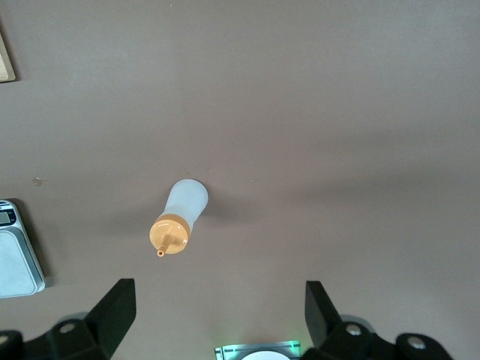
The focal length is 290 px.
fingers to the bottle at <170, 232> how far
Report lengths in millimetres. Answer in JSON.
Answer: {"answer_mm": 244}
